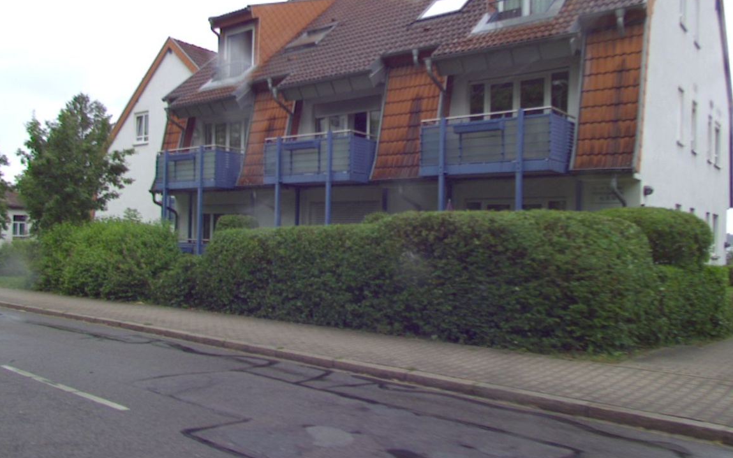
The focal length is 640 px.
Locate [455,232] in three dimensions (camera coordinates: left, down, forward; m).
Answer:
(-1.34, 0.05, 9.85)

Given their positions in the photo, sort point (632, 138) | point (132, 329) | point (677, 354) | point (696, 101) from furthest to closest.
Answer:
point (696, 101), point (632, 138), point (132, 329), point (677, 354)

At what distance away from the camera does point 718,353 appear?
10.2 meters

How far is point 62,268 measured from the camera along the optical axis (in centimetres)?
1828

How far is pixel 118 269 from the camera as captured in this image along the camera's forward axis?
16.3 m

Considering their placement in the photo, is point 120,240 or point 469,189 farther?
point 120,240

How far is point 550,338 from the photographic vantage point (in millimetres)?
9392

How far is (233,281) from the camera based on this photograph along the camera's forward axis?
13.4 meters

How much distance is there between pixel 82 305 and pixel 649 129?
45.6 ft

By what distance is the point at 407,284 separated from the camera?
10274 mm

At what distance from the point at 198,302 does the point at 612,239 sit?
916 cm

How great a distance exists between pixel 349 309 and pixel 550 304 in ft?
11.6

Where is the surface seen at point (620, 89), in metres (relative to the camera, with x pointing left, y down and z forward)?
(-4.93, -2.65, 12.90)

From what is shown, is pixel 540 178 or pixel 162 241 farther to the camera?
pixel 162 241

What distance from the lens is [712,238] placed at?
1150cm

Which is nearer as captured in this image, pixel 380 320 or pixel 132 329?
pixel 380 320

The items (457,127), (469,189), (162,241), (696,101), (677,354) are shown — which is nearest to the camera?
(677,354)

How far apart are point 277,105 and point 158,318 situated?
281 inches

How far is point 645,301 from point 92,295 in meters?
13.6

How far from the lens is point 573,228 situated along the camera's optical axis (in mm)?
9343

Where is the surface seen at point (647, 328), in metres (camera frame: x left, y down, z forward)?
(-3.99, 1.38, 9.46)

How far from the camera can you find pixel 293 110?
715 inches

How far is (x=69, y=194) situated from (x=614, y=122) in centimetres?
1626
